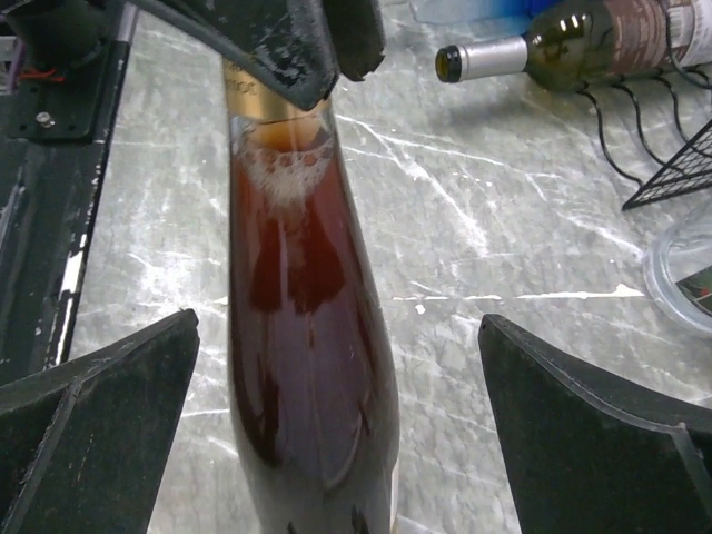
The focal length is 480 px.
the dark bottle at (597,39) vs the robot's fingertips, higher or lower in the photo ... higher
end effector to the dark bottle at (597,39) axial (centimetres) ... 30.1
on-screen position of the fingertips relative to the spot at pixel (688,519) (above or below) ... above
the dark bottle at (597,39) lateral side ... right
